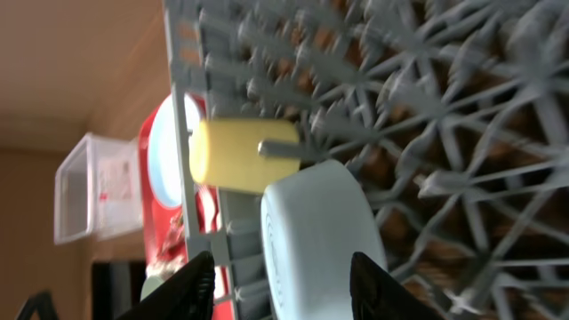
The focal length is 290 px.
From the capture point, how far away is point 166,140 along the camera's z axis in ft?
1.686

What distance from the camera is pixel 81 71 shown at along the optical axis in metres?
0.721

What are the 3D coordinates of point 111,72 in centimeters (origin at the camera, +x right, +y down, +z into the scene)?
(-44.4, -22.5, 74.5)

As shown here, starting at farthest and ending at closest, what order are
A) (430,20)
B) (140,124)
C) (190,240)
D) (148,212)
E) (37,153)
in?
(37,153) → (140,124) → (148,212) → (190,240) → (430,20)

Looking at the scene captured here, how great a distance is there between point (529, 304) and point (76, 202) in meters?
0.870

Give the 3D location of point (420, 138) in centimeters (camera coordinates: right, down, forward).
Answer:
(9.9, -1.5, 20.6)

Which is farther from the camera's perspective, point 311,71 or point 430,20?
point 311,71

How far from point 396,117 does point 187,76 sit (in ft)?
0.722

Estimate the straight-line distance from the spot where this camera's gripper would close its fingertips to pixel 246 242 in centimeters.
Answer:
21.7

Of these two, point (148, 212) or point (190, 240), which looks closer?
point (190, 240)

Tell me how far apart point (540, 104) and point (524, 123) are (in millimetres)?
13

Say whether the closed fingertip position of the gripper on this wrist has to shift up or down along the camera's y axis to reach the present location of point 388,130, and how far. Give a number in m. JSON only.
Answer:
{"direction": "up", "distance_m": 0.057}

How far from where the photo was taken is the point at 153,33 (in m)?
0.605

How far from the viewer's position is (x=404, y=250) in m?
0.219

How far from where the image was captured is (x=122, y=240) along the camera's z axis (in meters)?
0.658

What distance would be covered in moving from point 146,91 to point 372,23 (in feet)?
1.730

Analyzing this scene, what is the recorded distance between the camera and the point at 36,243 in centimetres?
85.9

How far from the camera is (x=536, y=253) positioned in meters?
0.166

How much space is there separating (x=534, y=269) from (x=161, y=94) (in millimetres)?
582

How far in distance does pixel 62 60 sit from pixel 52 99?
0.672 feet

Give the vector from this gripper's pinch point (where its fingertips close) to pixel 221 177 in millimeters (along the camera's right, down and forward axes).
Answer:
(-49, -20, 142)

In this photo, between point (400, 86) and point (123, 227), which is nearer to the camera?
point (400, 86)

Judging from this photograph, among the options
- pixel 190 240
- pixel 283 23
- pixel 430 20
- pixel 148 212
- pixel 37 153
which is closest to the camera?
pixel 430 20

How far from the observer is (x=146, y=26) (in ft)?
2.027

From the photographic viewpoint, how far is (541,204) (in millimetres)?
164

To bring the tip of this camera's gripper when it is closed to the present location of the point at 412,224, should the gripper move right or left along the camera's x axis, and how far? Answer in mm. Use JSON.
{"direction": "right", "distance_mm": 96}

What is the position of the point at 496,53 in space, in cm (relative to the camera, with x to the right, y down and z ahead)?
(13.9, -6.8, 18.5)
